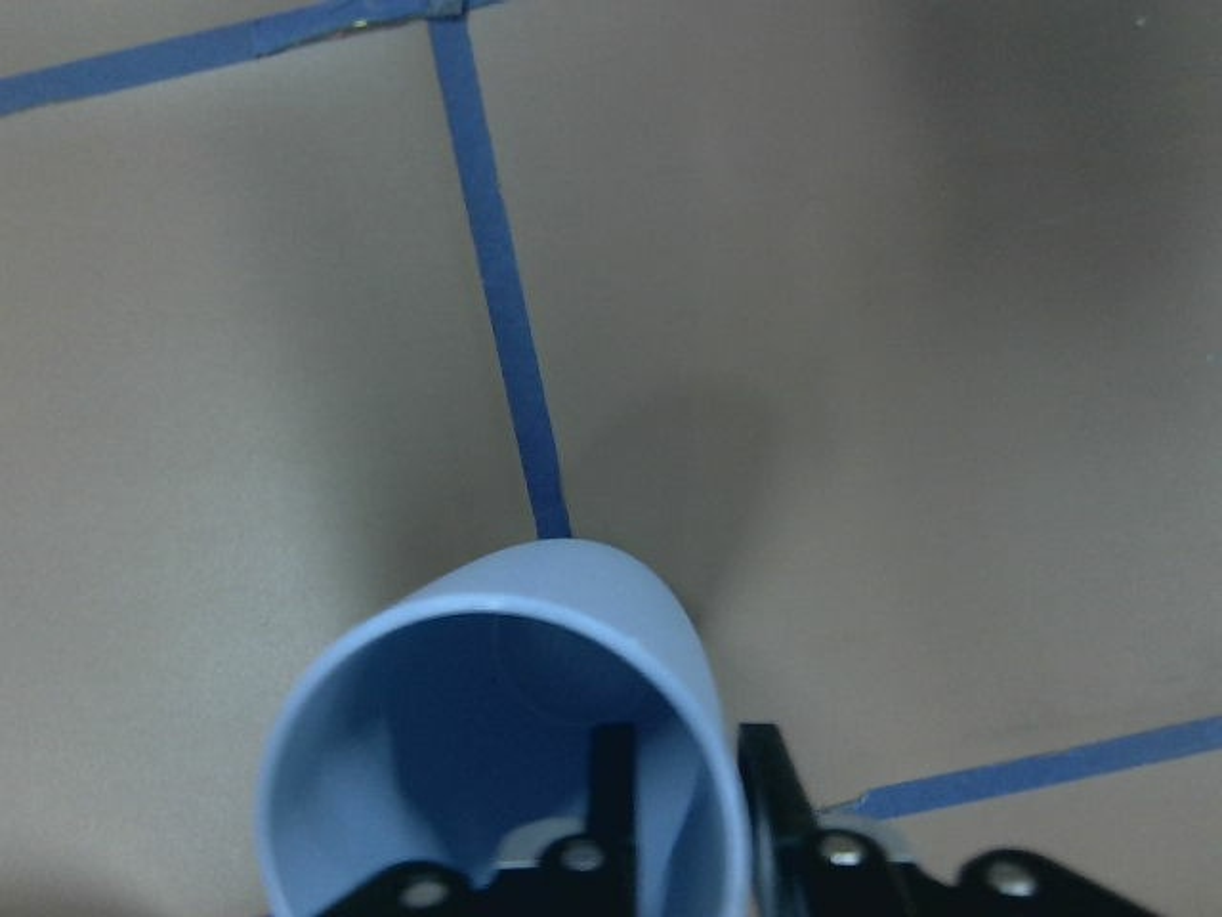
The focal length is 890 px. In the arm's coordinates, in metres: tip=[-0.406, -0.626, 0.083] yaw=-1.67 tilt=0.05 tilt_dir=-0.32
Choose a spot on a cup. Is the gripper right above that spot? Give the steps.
Cup: at (430, 736)
Spot straight below the gripper: (684, 779)
Offset right in the picture ≈ -0.052 m
Offset up in the picture ≈ -0.001 m
Picture right, in the arm's axes = (cos(yaw), sin(yaw)) = (cos(-1.67), sin(-1.67)) = (-0.099, -0.995)
Picture up, in the arm's axes = (-sin(yaw), cos(yaw)) = (0.995, -0.099)
Move = offset right × picture right + offset up × picture up = -0.052 × (-0.099, -0.995) + (-0.001) × (0.995, -0.099) = (0.004, 0.052) m
Goal = tip + move = (-0.406, -0.626) + (0.004, 0.052) = (-0.402, -0.574) m
Length of the move = √(0.004² + 0.052²) = 0.052 m
Lined up (within 0.02 m)? 0.052 ≥ 0.02, so no
